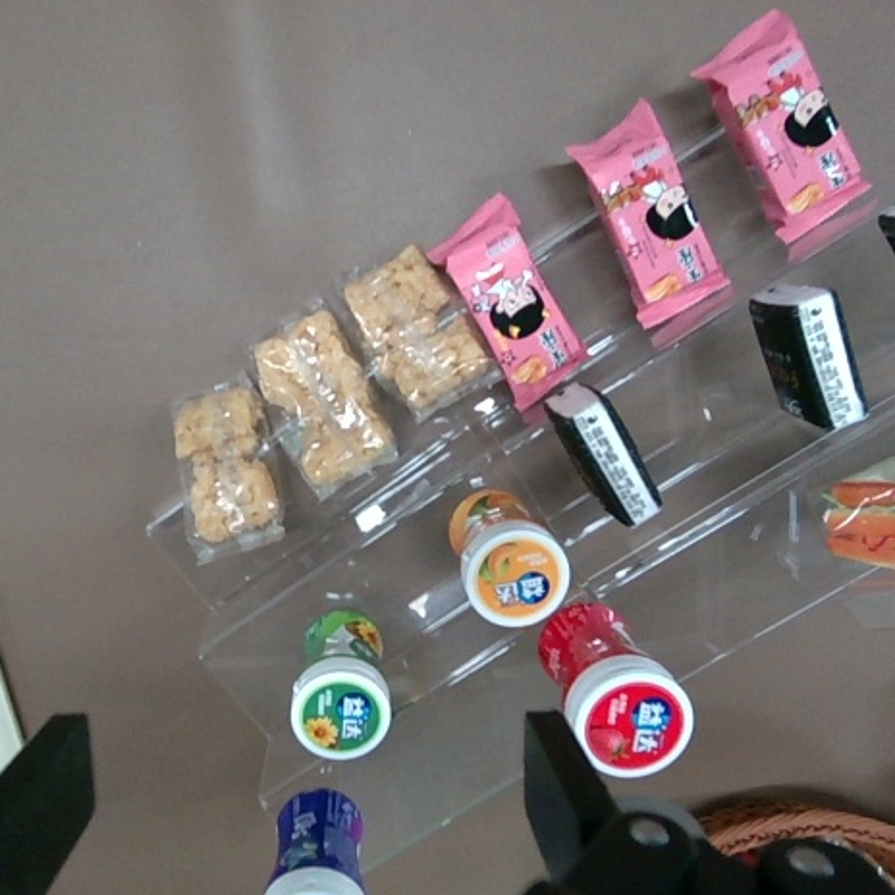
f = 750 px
Of the red bottle at column 622, row 701 and the blue-lidded bottle at column 311, row 857, the object located closer to the end-effector's fingertips is the red bottle.
If the blue-lidded bottle at column 311, row 857 were picked up and set down at the orange bottle at column 512, row 564, it would have traveled across the image to the right.
Considering only the image's vertical axis, the way the red bottle at column 622, row 701 lies from the orange bottle at column 512, row 564 is down.
